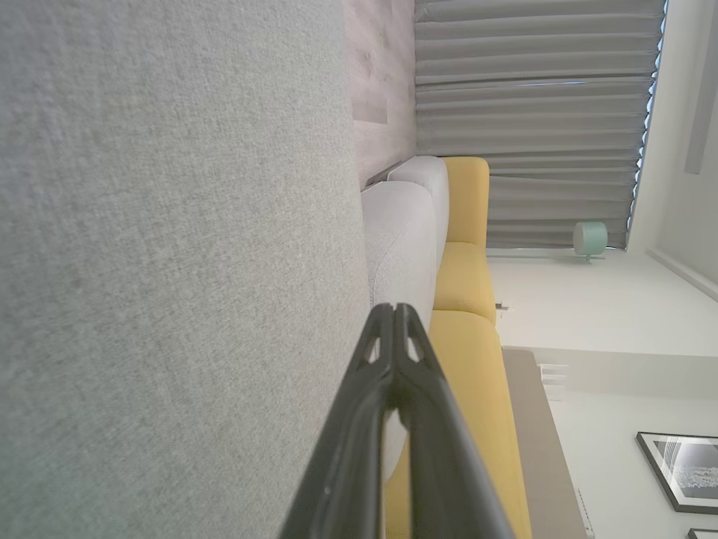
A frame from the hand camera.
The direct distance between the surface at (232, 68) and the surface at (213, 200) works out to 0.2ft.
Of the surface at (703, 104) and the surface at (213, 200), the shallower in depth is the surface at (213, 200).
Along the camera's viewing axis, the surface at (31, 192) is 0.3ft out.
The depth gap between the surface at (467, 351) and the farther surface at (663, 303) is 2.8ft.
